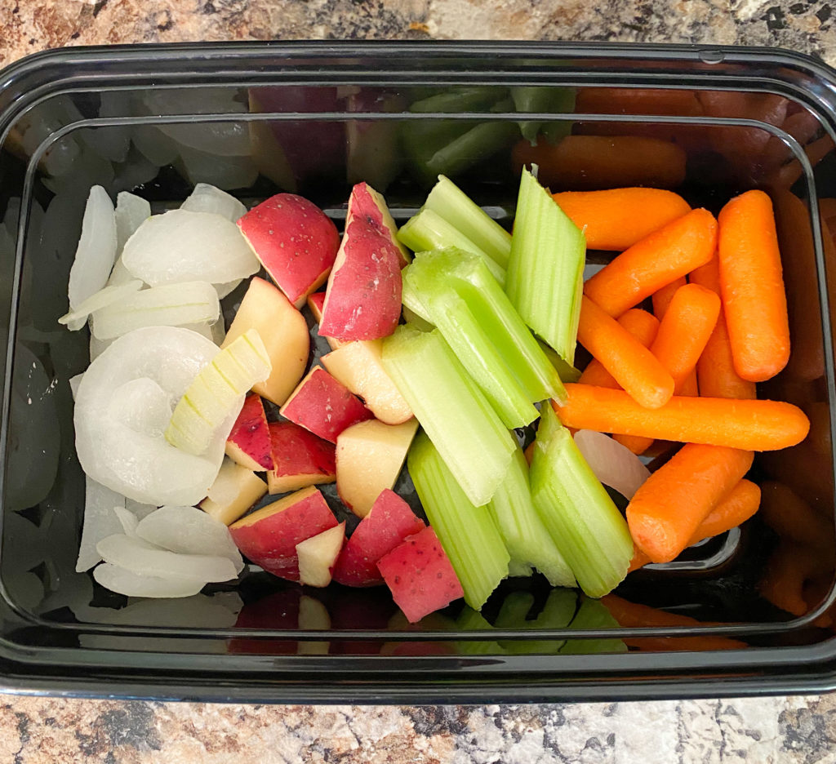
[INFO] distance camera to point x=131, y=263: 24.8 cm
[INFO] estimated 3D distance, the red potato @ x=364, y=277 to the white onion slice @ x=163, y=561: 8.4 cm
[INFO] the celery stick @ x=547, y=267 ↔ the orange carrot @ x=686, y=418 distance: 5.2 cm
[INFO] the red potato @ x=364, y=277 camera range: 23.4 cm
